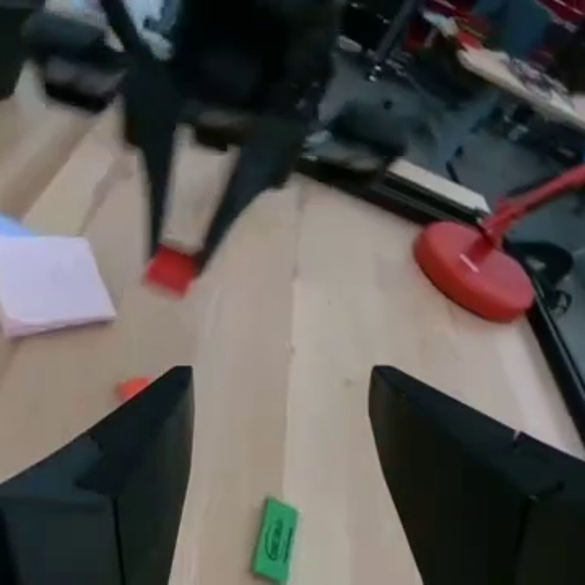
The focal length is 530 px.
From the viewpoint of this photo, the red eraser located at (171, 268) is 22 cm away.
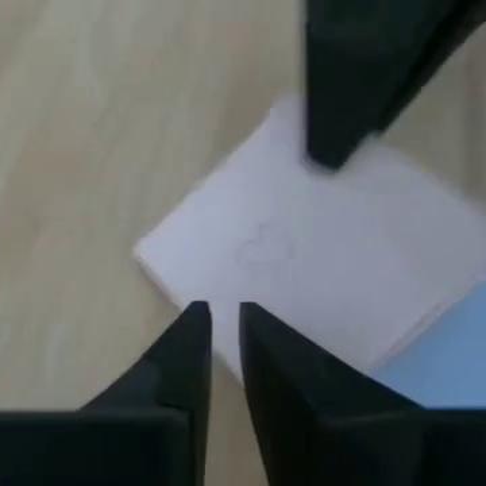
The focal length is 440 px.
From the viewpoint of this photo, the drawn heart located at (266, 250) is 13 cm away.
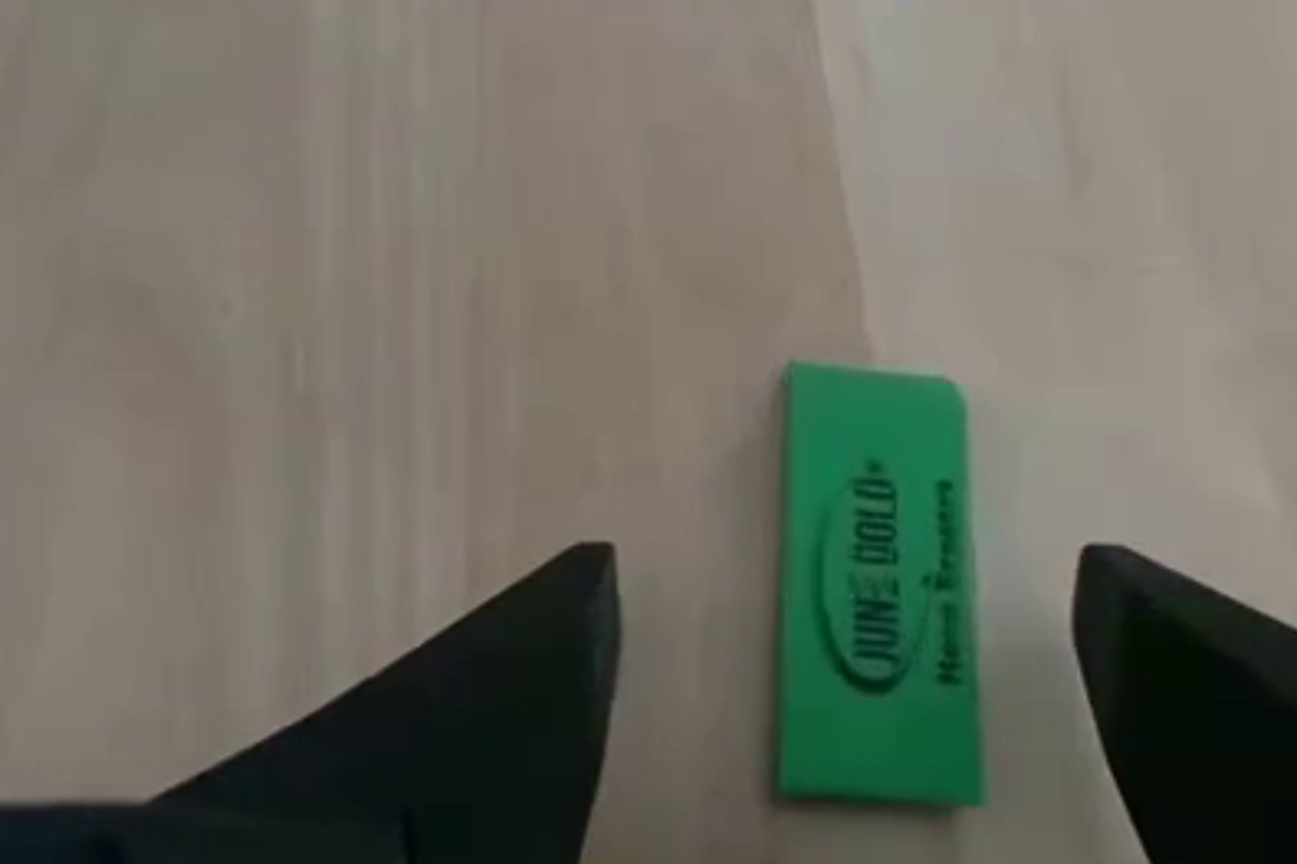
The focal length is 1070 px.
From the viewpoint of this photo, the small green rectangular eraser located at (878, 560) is 11 cm away.
